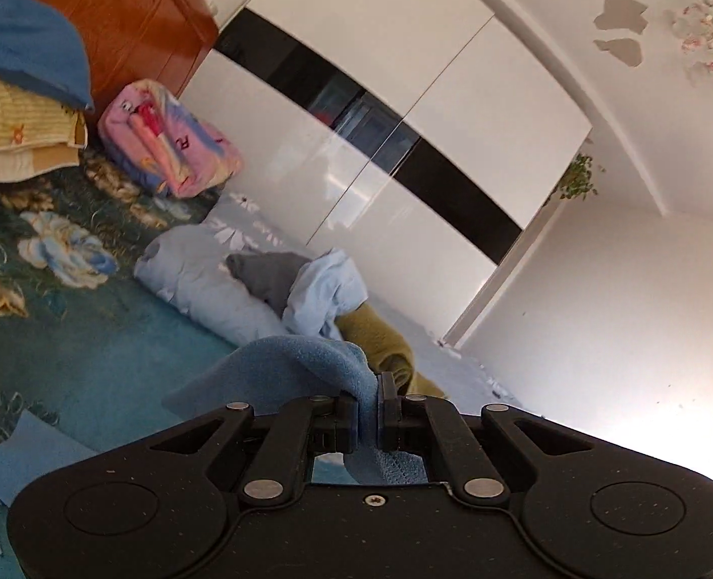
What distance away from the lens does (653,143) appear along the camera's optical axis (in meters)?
1.87

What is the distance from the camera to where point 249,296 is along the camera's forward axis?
62.7cm

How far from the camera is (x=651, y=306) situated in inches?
84.85

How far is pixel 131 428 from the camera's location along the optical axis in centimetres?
30.6

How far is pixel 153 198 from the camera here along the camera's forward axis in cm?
90.7

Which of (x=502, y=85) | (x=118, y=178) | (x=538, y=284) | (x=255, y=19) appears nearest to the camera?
(x=118, y=178)

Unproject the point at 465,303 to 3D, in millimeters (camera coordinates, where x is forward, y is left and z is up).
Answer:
(2251, -671, -89)

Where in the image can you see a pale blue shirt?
(326, 289)

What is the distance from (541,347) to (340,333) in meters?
2.84

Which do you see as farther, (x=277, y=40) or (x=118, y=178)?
(x=277, y=40)

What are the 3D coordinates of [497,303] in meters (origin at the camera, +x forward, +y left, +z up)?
(3.798, -1.486, -0.148)

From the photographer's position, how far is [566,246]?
10.746 feet

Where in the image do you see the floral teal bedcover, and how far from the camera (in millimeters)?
(68, 334), 337 millimeters

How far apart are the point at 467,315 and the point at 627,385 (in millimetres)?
2044

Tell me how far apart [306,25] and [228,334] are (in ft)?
5.80

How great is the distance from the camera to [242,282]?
678mm

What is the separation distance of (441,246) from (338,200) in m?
0.65

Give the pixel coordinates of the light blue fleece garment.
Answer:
(290, 360)

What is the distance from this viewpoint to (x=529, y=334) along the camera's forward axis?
317.5 cm

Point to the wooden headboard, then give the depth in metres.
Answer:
[118, 17], 0.595 metres

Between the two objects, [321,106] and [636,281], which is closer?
[321,106]
